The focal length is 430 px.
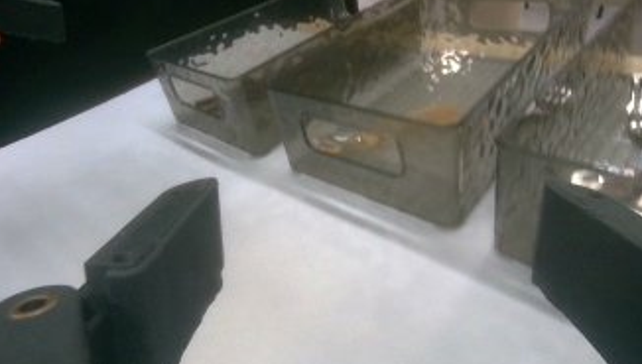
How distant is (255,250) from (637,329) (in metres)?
0.241

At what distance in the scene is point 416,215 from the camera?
0.911ft

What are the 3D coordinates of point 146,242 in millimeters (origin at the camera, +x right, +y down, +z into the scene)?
(-28, 10, 69)

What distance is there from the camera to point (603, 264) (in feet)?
0.241

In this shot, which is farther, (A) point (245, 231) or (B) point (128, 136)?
(B) point (128, 136)

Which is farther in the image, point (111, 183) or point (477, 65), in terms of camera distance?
point (477, 65)

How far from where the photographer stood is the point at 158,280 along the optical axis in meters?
0.067

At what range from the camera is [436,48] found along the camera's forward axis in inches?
18.68

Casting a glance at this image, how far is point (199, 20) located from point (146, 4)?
0.490 ft

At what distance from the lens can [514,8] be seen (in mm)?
410

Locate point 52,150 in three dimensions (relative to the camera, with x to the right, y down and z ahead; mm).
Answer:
(-288, -34, 468)

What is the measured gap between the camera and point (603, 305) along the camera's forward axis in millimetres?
74

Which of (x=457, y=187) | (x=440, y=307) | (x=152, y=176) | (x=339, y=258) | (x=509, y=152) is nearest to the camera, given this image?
(x=509, y=152)

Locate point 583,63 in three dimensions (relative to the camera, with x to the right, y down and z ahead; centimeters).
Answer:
(17.4, -7.8, 27.4)

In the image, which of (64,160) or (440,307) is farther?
(64,160)

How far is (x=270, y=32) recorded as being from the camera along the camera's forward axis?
0.522 metres

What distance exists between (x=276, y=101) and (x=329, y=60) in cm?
7.4

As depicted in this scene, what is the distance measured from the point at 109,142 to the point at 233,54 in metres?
0.166

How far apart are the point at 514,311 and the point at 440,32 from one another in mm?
346

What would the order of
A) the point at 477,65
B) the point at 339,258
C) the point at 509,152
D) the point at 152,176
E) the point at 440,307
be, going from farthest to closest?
the point at 477,65 > the point at 152,176 > the point at 339,258 > the point at 440,307 > the point at 509,152

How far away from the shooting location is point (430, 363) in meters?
0.203

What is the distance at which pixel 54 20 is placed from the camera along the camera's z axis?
0.938 feet

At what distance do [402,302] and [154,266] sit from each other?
7.41 inches
